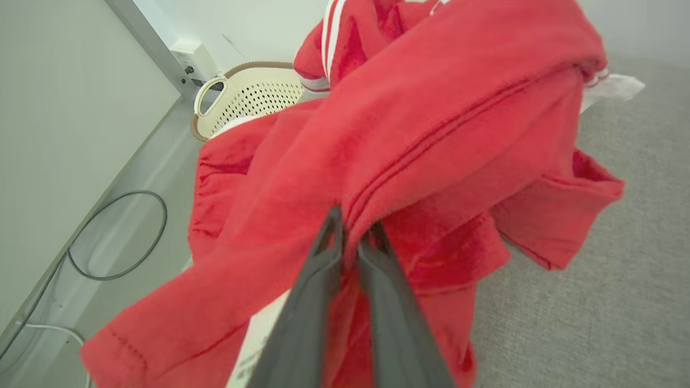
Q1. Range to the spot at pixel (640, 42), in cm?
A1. 28.9 centimetres

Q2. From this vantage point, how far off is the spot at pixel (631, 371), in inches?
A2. 4.2 inches

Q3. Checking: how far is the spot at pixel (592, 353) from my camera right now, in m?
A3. 0.111 metres

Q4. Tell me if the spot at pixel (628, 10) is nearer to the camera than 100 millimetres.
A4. No

